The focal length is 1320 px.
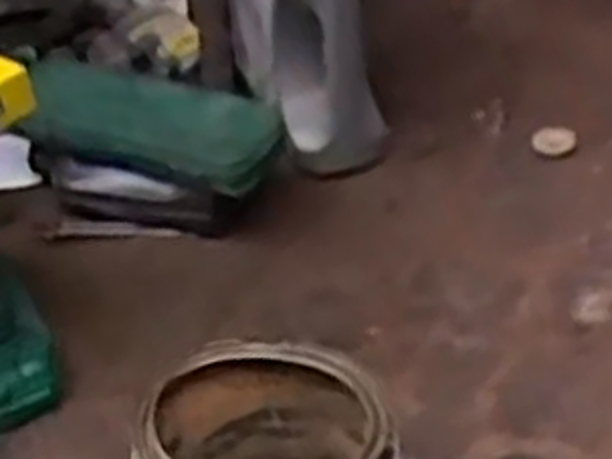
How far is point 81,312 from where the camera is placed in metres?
1.116

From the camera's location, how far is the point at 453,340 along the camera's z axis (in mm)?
1069

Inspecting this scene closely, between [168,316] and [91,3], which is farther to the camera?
[91,3]

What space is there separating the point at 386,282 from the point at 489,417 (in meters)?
0.154

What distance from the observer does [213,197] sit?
1.149 m

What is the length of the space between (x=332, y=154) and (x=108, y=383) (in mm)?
323

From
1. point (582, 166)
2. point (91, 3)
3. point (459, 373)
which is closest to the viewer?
point (459, 373)

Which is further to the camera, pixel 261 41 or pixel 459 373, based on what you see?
pixel 261 41

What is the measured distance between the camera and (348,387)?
2.841ft

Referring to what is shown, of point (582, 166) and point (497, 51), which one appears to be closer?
point (582, 166)

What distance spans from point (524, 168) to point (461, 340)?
0.764 ft

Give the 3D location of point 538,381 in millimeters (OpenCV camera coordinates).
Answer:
(183, 119, 1029)

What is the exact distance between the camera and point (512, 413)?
3.306 ft

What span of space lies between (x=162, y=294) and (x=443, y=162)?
0.999 feet

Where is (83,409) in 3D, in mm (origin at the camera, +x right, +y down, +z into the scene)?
(-172, 140, 1034)

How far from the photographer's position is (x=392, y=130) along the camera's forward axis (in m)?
1.267

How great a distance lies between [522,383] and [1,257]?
0.461 meters

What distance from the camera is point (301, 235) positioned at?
1121 millimetres

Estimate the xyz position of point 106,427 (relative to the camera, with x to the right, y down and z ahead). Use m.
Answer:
(-0.153, 0.152, 1.018)

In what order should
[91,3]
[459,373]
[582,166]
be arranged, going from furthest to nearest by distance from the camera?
[91,3] > [582,166] > [459,373]

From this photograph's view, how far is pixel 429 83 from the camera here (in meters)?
1.322

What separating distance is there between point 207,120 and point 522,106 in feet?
1.147

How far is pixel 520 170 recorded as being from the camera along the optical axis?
4.036 ft
